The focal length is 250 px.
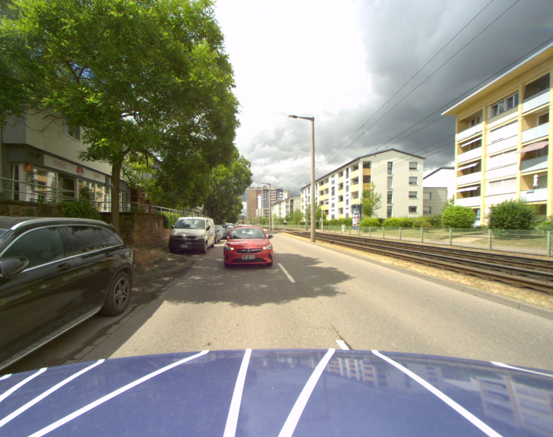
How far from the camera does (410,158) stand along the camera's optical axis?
48986mm

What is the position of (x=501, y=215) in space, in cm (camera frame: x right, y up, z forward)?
(1433, 14, 1772)

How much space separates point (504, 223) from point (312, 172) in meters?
12.6

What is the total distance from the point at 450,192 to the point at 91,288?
59.8 meters

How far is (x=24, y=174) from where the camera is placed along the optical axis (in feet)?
28.3

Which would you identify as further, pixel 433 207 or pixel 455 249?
pixel 433 207

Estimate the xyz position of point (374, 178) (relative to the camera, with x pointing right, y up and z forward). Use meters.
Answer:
(17.71, 7.34, 48.04)

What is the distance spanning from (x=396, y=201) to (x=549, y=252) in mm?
38538

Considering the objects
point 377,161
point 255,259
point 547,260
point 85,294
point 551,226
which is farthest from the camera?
point 377,161

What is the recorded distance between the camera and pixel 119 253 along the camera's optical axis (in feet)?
13.9

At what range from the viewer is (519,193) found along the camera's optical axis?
977 inches

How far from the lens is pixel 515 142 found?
25.6 metres

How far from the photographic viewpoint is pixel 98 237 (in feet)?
12.4

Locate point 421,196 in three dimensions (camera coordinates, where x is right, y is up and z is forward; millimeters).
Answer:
(26508, 3993, 49323)

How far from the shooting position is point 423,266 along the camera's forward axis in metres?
10.2

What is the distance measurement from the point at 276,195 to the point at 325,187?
70.5 feet

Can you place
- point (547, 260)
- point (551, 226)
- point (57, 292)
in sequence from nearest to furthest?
point (57, 292), point (547, 260), point (551, 226)

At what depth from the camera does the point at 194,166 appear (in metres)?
7.40

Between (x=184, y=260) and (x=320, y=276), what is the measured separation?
574 cm

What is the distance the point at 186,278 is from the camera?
23.6ft

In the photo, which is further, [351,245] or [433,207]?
[433,207]

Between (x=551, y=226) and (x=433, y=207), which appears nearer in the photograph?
(x=551, y=226)

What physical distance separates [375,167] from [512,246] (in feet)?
111
